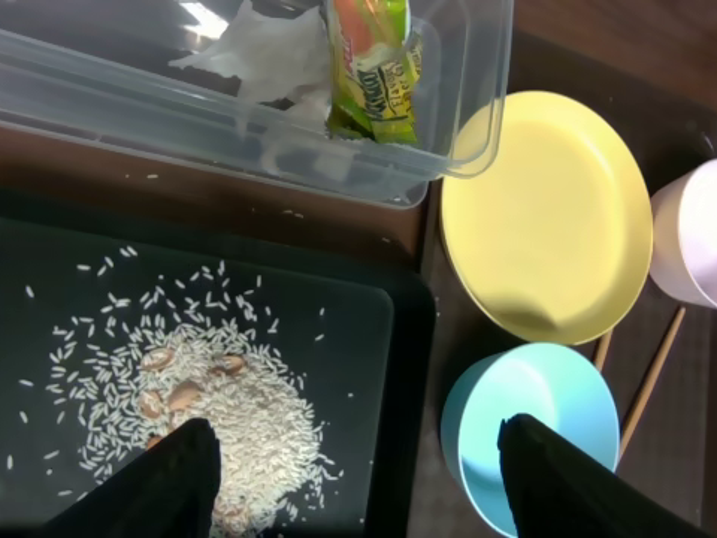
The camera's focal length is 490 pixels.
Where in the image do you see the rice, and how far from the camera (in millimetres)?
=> (x=203, y=404), 279 mm
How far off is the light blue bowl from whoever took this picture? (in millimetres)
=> 331 mm.
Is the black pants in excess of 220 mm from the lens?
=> I can't find the black pants in this picture.
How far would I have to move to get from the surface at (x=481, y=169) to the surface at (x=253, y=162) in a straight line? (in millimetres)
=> 137 mm.
